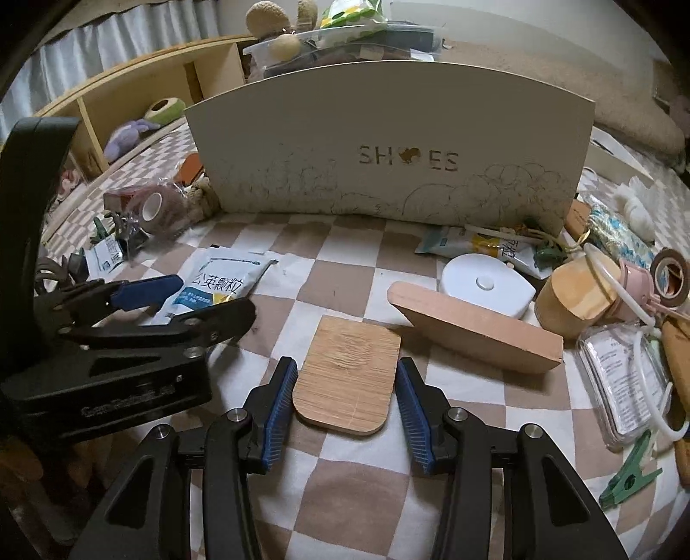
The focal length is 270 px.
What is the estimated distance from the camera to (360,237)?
186mm

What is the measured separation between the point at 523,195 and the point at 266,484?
0.213 metres

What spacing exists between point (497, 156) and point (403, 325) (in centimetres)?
11.8

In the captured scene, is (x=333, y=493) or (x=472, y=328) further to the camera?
(x=472, y=328)

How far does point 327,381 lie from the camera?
0.110m

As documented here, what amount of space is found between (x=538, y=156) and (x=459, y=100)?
0.059 m

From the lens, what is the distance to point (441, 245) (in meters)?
0.163

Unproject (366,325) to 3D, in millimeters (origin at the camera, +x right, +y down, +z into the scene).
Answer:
(9, 14, 129)

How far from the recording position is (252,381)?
11.8 centimetres

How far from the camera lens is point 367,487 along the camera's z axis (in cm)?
8.3

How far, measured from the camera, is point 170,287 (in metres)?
0.156

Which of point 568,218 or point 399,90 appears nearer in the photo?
point 399,90

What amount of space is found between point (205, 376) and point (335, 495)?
66 mm

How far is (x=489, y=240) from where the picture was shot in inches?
5.90

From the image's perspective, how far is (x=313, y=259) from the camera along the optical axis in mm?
175

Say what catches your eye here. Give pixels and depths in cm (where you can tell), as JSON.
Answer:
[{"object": "small bamboo tile", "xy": [347, 379], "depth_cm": 11.0}, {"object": "clear case", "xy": [625, 379]}, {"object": "green clip", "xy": [630, 478]}, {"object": "wooden block", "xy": [475, 332], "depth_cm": 10.5}, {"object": "white round case", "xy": [483, 284], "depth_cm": 13.3}, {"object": "white box marked SHOES", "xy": [388, 129], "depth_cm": 13.8}]

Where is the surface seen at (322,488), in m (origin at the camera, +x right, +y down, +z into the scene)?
(-0.010, 0.075, 0.084)

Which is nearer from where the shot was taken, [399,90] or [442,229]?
[399,90]
